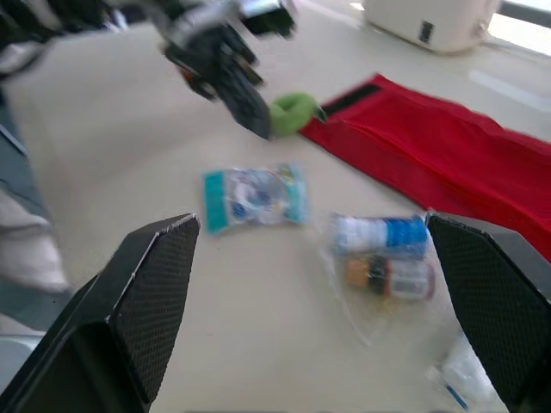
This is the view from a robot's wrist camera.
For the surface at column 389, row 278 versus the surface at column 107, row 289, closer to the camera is the surface at column 107, row 289.
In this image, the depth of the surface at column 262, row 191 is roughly 32.0 centimetres.
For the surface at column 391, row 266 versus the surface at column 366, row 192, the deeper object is the surface at column 366, row 192.
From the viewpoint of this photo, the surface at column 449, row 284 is 9.1 centimetres away.
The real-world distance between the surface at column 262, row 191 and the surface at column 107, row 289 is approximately 26.1 centimetres.
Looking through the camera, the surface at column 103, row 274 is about 6.5 centimetres away.
